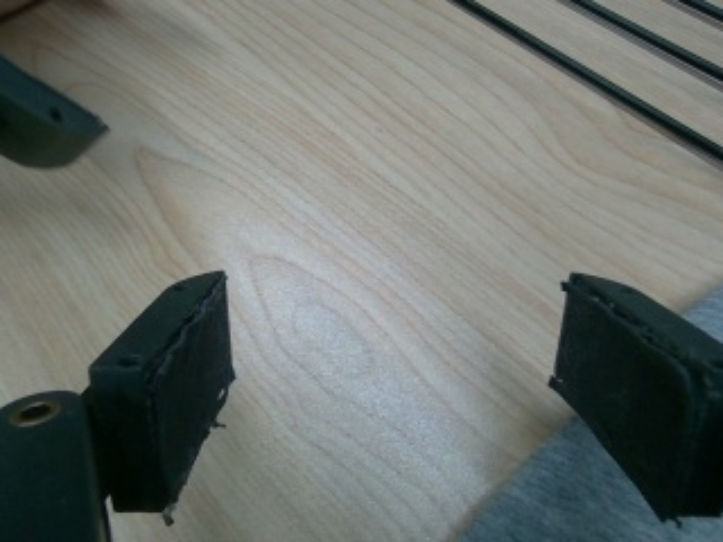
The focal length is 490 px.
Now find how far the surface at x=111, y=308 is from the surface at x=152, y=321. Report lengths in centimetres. 6.5 cm
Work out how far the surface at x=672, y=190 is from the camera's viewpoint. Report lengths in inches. 5.8 in
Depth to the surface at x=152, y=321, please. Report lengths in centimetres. 7.3 cm
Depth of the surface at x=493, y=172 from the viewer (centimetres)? 15.1 cm
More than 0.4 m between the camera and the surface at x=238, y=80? No
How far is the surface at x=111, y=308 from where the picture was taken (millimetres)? 128 mm
